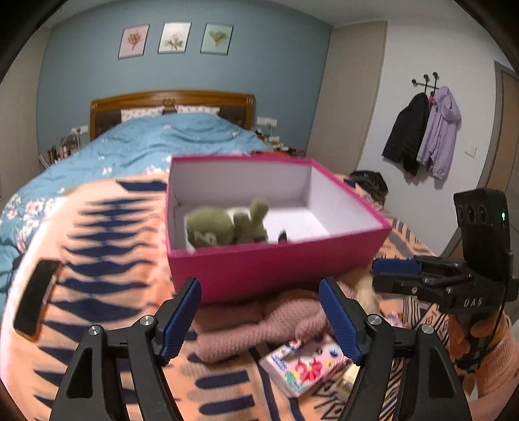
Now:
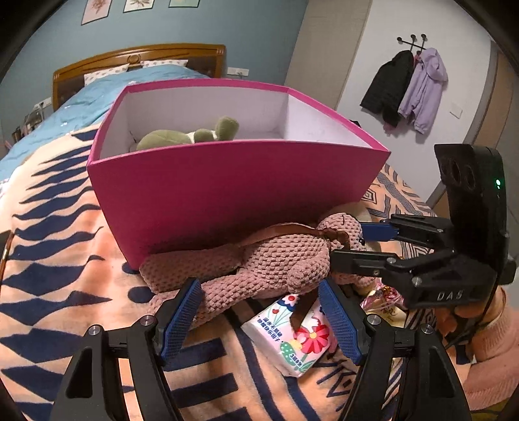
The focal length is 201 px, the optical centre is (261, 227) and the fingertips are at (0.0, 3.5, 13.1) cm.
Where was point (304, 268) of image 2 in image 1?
[307, 323]
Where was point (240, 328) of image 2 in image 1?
[258, 362]
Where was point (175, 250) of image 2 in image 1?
[216, 307]
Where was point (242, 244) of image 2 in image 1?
[264, 305]
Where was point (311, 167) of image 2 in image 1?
[324, 255]
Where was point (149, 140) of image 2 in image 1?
[198, 217]
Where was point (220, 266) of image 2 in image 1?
[247, 319]
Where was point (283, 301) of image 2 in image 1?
[289, 344]
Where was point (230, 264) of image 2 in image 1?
[255, 318]
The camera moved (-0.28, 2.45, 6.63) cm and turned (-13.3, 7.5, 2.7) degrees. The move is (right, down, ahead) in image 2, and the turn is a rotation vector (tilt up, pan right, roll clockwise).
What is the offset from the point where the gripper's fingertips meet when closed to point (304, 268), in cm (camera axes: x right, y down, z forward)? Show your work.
In image 1: (307, 323)
Lens distortion: too large to triangulate
Depth ~ 12.2 cm
Right of the camera = (x - centre x) * depth / focal length = (304 - 261) * 12.2 / 201 = 2.6 cm
Down from the camera = (y - centre y) * depth / focal length = (268 - 227) * 12.2 / 201 = 2.5 cm
From the fingertips = (right, down, depth) - fingertips = (2.6, 2.5, 12.2) - (0.0, 3.5, 13.1) = (2.6, -1.0, -0.9) cm
Between the fingers? maybe
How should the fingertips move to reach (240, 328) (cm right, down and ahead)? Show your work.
In image 1: (258, 362)
Lens distortion: too large to triangulate
Depth ~ 13.8 cm
Right of the camera ~ -1.6 cm
Down from the camera ~ 7.7 cm
From the fingertips = (right, down, depth) - fingertips = (-1.6, 7.7, 13.8) - (0.0, 3.5, 13.1) = (-1.6, 4.2, 0.7) cm
Between the fingers? no
